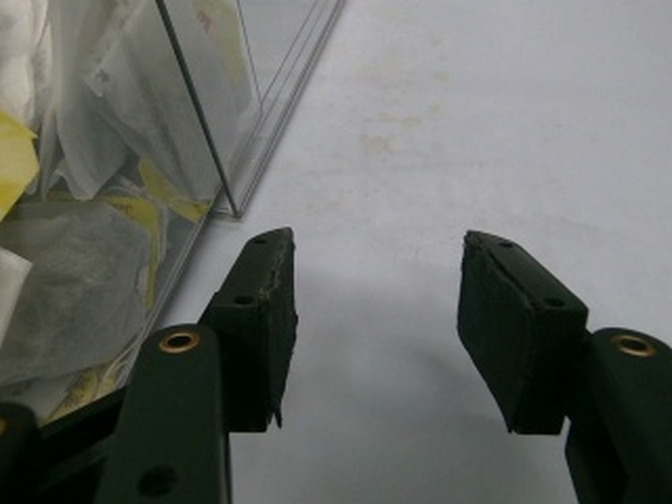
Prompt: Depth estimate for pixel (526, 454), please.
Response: The camera is separated from pixel (526, 454) by 4.1 inches.

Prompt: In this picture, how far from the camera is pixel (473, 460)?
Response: The distance between the camera and pixel (473, 460) comes out to 4.1 inches.

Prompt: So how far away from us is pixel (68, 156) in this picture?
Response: The z-distance from the camera to pixel (68, 156) is 3.6 inches.

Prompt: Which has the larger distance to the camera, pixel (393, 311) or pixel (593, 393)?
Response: Of the two, pixel (393, 311) and pixel (593, 393), the farther is pixel (393, 311).

